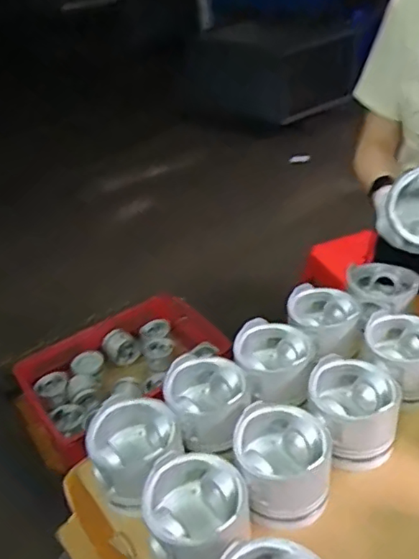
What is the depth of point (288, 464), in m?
0.581
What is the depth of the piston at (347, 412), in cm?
67.0
